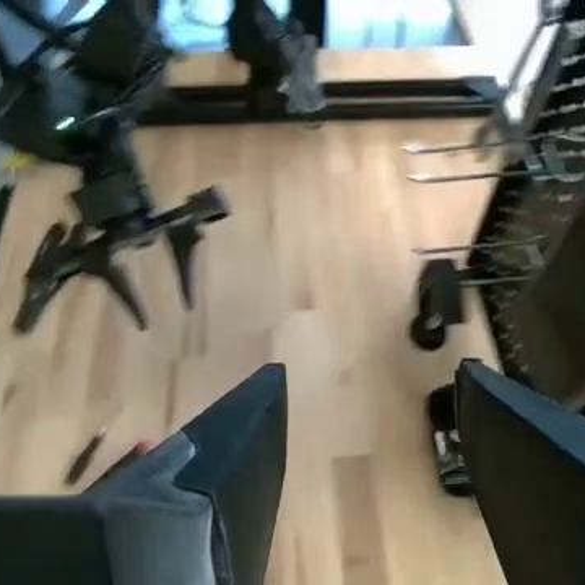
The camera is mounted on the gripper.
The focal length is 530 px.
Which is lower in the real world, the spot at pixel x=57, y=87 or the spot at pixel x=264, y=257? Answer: spot at pixel x=264, y=257
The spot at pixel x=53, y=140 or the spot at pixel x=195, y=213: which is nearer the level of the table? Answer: spot at pixel x=195, y=213
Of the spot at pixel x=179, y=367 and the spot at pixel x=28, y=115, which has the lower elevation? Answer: spot at pixel x=179, y=367
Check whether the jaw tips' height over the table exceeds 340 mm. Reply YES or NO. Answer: YES
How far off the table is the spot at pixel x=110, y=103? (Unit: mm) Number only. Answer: 247
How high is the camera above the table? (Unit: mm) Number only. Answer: 563
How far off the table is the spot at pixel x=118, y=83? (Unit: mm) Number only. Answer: 248
